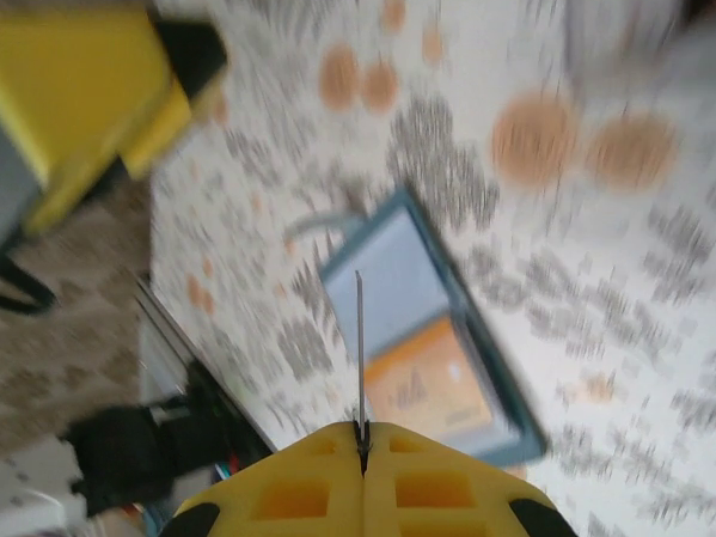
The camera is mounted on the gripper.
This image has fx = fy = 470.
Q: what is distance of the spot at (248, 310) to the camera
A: Around 43.9 centimetres.
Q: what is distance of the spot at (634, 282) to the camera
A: Around 18.3 centimetres.
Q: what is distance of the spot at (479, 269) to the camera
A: Around 23.8 centimetres.
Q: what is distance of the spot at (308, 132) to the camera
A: Around 33.3 centimetres.
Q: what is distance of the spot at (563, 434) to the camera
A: Around 21.3 centimetres.
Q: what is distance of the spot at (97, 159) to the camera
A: Around 12.1 centimetres.
